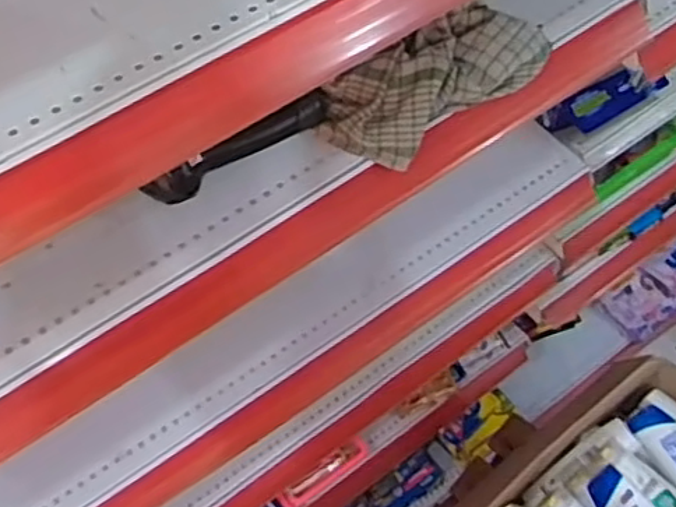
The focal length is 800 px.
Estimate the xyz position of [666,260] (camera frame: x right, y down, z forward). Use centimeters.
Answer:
(66.3, 1.4, 161.0)

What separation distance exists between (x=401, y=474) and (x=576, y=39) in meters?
0.947

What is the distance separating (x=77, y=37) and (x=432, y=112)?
0.898 ft

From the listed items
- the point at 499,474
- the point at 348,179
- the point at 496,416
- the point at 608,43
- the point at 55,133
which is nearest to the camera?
the point at 55,133

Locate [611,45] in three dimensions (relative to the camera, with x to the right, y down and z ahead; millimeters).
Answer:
(244, -186, 715)

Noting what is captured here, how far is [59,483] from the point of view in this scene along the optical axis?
754 millimetres

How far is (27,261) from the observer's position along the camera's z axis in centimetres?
58.4

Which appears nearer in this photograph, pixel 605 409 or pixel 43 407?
pixel 43 407

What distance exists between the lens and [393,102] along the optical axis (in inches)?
24.61

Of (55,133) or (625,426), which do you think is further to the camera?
(625,426)

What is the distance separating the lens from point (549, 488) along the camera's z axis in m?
1.022

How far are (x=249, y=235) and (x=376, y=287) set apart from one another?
10.75 inches

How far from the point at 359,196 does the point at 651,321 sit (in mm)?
1158

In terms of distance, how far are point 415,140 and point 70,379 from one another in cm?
30.9

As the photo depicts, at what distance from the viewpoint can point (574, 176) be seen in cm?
90.1

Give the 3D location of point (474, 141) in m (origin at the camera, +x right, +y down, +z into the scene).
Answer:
(0.113, -0.092, 0.664)

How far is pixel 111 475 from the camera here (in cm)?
77.1

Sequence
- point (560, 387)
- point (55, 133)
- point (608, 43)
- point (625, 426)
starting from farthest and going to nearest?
point (560, 387)
point (625, 426)
point (608, 43)
point (55, 133)

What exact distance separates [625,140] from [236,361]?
0.532 metres

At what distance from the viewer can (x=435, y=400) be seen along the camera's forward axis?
1.240 metres

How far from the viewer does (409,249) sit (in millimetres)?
859

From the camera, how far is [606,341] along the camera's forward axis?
5.292 ft
